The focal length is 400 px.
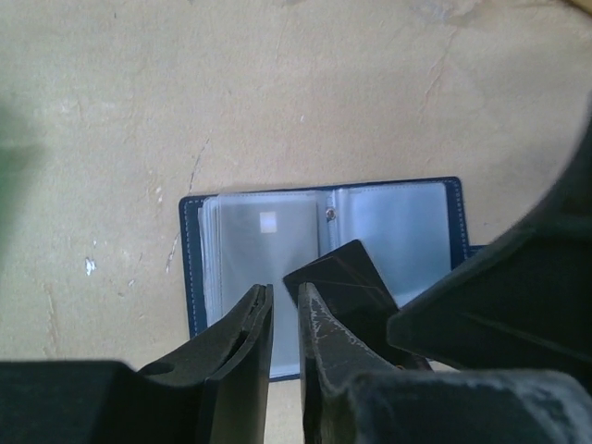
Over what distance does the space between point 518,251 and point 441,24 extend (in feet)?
0.548

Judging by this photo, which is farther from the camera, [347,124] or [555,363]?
[347,124]

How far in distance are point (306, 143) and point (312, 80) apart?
3.6 centimetres

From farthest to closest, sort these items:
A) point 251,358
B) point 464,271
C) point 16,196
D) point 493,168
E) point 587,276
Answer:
1. point 493,168
2. point 16,196
3. point 464,271
4. point 587,276
5. point 251,358

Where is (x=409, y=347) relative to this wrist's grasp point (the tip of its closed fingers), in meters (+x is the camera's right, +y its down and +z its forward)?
(0.052, 0.026, 0.017)

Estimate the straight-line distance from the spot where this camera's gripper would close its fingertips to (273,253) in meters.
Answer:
0.060

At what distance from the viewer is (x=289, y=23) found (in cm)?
22.6

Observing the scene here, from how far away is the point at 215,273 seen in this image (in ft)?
0.677

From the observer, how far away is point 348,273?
190mm

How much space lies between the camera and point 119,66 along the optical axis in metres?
0.216

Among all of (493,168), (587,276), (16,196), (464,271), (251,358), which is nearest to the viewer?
(251,358)

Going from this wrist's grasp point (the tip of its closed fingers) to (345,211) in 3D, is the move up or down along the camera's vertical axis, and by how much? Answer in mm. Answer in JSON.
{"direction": "up", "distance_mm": 32}

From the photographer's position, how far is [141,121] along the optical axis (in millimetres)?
216

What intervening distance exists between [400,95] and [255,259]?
12.6cm

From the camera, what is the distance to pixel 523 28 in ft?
0.785

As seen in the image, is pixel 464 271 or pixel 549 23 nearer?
pixel 464 271

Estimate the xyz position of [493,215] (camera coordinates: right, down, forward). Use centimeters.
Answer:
(11.8, -0.4, 23.3)

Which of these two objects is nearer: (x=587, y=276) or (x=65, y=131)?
(x=587, y=276)

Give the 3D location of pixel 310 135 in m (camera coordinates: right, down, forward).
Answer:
(0.008, -0.049, 0.224)

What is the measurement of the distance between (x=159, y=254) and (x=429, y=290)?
0.139m

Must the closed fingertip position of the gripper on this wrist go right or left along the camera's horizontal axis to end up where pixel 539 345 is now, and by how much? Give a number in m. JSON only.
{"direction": "right", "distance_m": 0.085}

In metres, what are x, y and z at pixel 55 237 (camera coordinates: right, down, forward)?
(-0.126, 0.008, 0.209)

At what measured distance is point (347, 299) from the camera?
189mm

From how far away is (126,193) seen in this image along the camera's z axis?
0.214 meters

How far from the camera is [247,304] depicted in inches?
4.58

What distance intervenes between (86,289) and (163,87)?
0.115 meters
